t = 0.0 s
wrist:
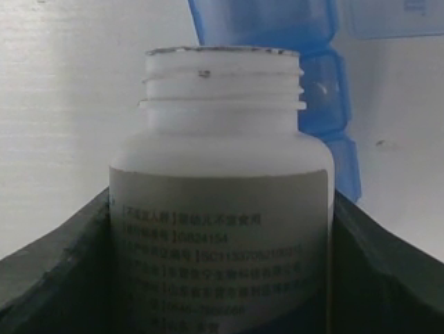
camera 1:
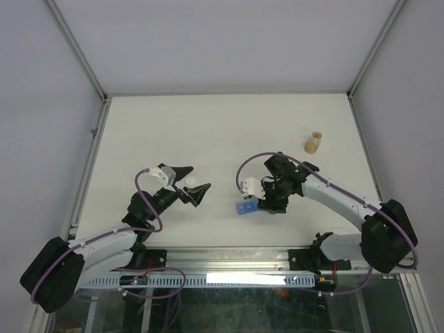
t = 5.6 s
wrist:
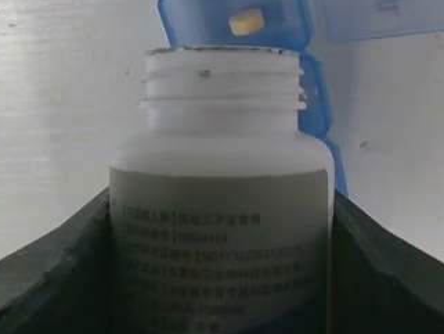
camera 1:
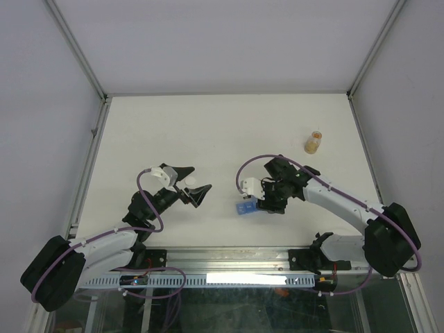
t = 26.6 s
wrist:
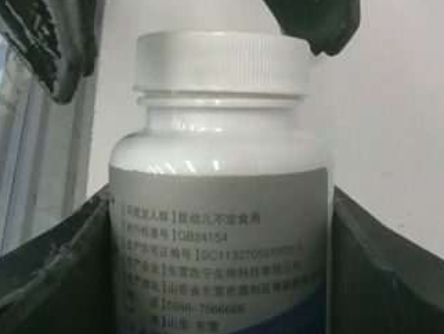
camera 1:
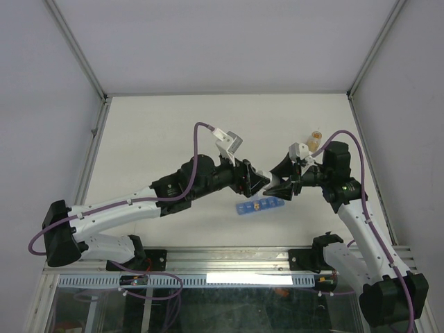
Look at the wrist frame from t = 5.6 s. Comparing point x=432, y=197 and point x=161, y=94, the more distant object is point x=432, y=197.
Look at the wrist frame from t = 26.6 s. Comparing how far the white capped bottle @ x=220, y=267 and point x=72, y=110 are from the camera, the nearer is the white capped bottle @ x=220, y=267.
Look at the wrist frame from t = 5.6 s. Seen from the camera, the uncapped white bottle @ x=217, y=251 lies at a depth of 10.2 cm.
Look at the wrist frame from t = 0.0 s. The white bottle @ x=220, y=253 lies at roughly 10.1 cm from the camera.
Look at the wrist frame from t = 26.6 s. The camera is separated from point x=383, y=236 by 10.6 cm.
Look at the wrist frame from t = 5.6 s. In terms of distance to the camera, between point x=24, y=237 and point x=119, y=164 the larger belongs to point x=24, y=237.
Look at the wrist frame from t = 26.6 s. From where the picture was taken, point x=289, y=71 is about 10.5 cm away.
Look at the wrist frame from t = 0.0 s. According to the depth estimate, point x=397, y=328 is 7.8 cm from the camera.
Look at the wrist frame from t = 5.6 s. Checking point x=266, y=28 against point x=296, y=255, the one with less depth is point x=296, y=255.
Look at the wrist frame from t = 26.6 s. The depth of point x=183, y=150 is 10.0 cm.
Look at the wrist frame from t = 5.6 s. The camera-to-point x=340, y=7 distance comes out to 14.0 cm.
